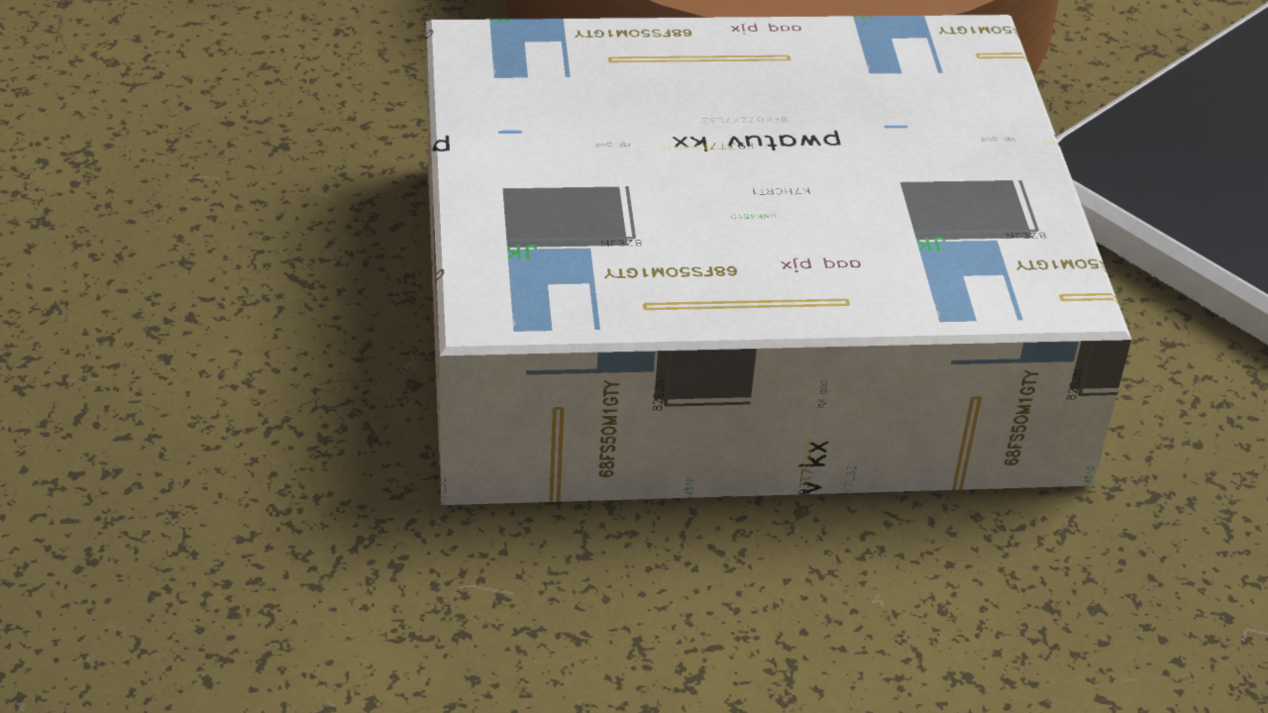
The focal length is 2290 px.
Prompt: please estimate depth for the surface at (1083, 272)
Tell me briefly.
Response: 304 millimetres, roughly.

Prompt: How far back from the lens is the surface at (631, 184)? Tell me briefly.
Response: Its depth is about 313 millimetres.

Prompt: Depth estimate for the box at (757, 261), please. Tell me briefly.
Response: 302 millimetres from the camera.

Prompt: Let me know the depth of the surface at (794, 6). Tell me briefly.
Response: That's 356 millimetres.

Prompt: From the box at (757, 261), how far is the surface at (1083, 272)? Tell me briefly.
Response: I get 43 millimetres.

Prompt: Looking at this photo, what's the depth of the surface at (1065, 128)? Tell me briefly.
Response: 376 millimetres, roughly.

